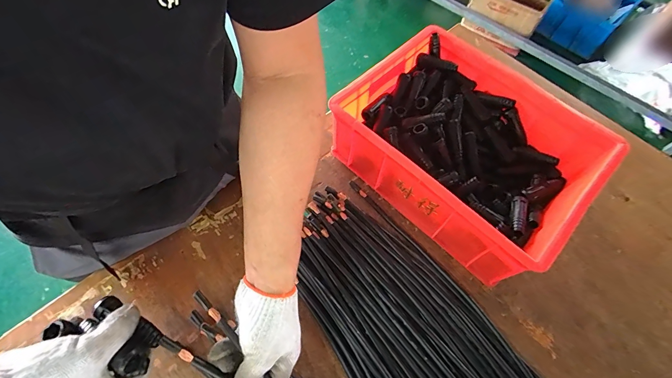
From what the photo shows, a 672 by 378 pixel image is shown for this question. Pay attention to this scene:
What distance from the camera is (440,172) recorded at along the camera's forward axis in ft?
1.961

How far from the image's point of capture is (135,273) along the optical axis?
546mm

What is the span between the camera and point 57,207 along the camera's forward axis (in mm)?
311

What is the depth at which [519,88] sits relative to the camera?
589mm

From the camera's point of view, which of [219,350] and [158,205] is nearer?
[219,350]

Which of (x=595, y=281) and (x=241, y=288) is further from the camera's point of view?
(x=595, y=281)

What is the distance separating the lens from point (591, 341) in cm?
52.0

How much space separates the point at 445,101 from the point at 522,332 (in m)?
0.412

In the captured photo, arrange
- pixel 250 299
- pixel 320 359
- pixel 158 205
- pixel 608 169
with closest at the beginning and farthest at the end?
pixel 250 299
pixel 158 205
pixel 320 359
pixel 608 169

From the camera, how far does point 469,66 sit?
0.634 m

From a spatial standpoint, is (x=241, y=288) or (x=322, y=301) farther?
(x=322, y=301)

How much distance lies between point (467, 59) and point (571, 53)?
1656 mm

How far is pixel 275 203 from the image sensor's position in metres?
0.357

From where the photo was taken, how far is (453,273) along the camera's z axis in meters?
0.562

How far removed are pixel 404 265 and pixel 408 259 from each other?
1.5 centimetres

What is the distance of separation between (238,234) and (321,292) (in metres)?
0.186

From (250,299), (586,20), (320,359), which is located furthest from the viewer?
(586,20)

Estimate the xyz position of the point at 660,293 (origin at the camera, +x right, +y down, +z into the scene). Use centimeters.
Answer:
(54.7, 17.7, 55.3)

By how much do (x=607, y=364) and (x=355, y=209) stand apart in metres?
0.459

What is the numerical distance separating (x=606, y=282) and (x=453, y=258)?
0.260m

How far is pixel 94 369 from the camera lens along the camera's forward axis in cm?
30.5

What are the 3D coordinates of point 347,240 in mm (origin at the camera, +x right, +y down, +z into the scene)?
(19, 90, 569)

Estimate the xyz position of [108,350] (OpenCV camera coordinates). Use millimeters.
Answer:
(-217, 154, 314)
